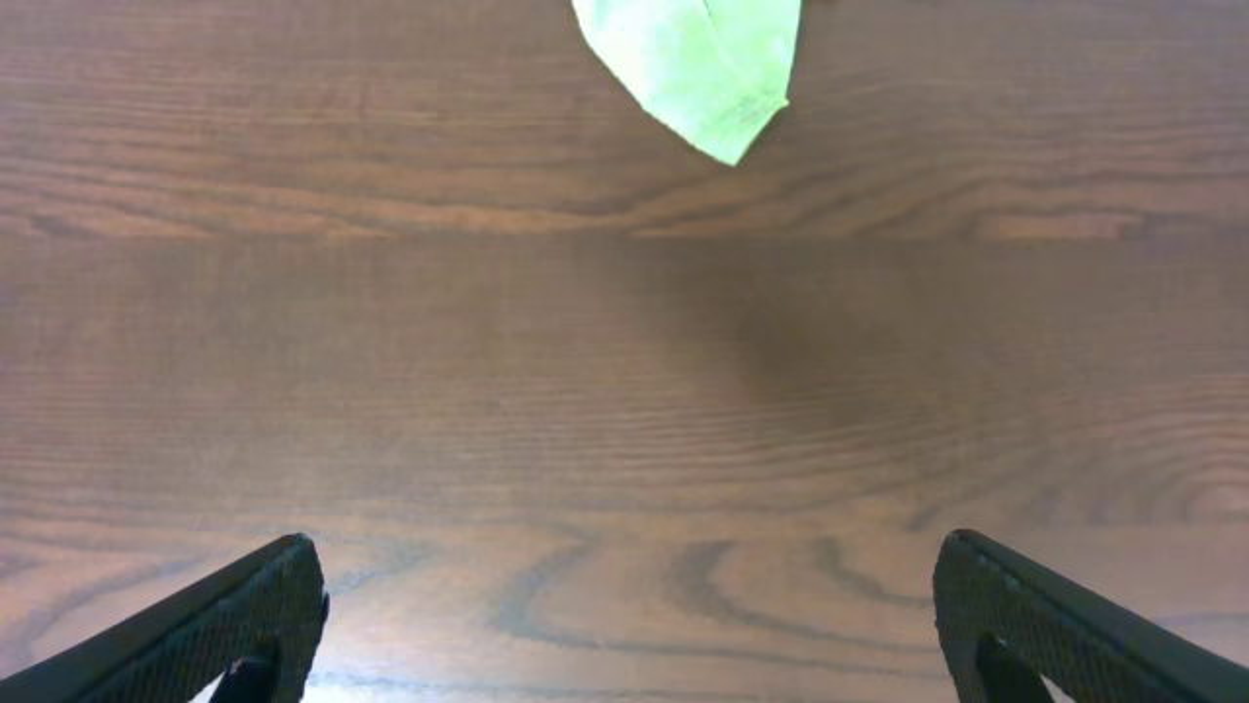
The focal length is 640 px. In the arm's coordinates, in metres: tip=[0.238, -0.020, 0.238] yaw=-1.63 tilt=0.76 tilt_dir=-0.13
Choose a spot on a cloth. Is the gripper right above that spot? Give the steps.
Cloth: pixel (695, 55)
Spot straight below the gripper: (588, 567)
Offset right in the image ≈ 0.061 m
Offset up in the image ≈ 0.310 m
Image right, in the arm's axes = (cos(yaw), sin(yaw)) = (cos(-1.63), sin(-1.63)) = (-0.059, -0.998)
Image up, in the arm's axes = (-sin(yaw), cos(yaw)) = (0.998, -0.059)
Move = offset right × image right + offset up × image up = 0.061 × (-0.059, -0.998) + 0.310 × (0.998, -0.059) = (0.306, -0.079) m
Goal = tip + move = (0.238, -0.020) + (0.306, -0.079) = (0.544, -0.099) m
Distance to move = √(0.306² + (-0.079)²) = 0.316 m
Lined up (within 0.02 m)? 0.316 ≥ 0.02, so no
